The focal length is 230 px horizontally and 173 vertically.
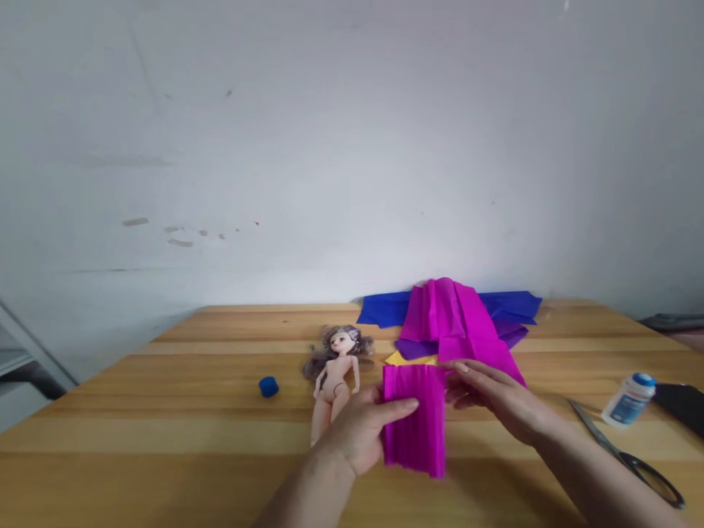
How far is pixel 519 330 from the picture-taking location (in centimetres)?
50.3

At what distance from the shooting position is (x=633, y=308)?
2.571 ft

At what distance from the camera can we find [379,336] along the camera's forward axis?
1.801 feet

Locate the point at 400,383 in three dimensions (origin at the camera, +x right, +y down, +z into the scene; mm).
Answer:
(62, 199, 286)

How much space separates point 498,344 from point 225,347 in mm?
601

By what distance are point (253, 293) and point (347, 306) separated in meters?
0.306

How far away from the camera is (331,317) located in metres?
0.660

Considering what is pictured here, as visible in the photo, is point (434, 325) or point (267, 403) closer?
point (267, 403)

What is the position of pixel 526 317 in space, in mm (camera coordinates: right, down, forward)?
(449, 183, 552)

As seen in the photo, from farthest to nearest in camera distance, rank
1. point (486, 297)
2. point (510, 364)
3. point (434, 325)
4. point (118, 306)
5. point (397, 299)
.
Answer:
point (118, 306) > point (397, 299) > point (486, 297) > point (434, 325) > point (510, 364)

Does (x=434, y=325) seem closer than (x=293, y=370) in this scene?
No

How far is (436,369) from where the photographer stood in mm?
284

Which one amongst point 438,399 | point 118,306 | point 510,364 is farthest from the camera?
point 118,306

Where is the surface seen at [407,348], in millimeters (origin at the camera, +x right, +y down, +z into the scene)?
(122, 246, 494)

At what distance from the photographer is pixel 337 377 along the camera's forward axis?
0.400 meters

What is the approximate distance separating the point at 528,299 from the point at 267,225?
2.462 feet

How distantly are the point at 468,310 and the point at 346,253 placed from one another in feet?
1.239

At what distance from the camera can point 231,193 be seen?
0.628 metres

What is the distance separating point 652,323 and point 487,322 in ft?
1.464

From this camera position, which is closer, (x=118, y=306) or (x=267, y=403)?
(x=267, y=403)

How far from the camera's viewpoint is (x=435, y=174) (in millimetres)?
621

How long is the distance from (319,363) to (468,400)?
0.276 metres

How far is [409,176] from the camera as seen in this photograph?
61.0 cm
